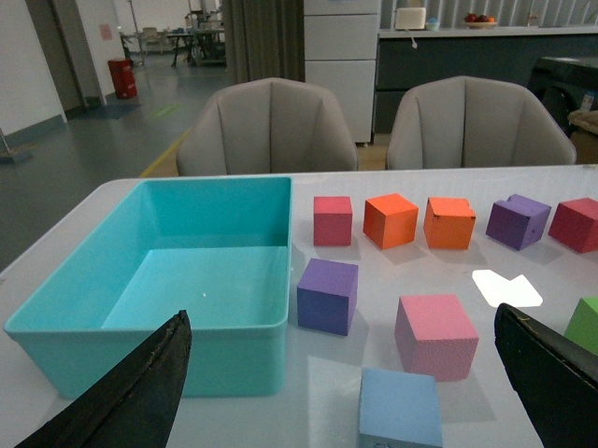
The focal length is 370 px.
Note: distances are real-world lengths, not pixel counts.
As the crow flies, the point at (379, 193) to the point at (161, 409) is 710 millimeters.
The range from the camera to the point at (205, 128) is 999 millimeters.
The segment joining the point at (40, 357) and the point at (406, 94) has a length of 1018 millimeters.
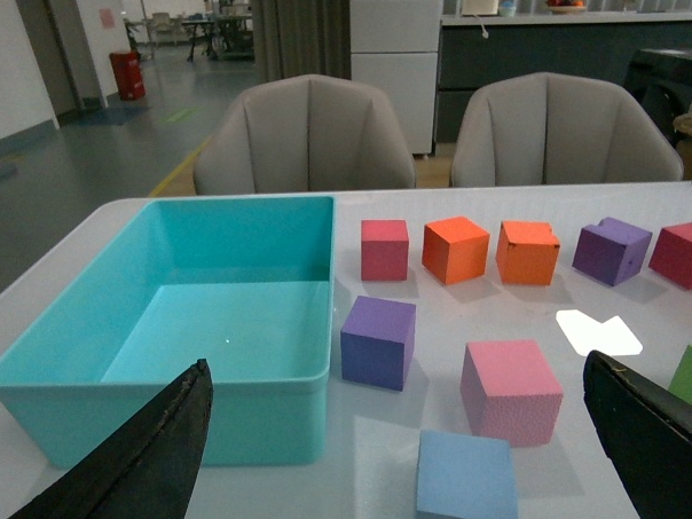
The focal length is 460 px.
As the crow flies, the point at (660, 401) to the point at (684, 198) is 902 millimeters.
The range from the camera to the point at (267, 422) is 322 millimeters.
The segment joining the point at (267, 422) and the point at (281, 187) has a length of 803 millimeters.
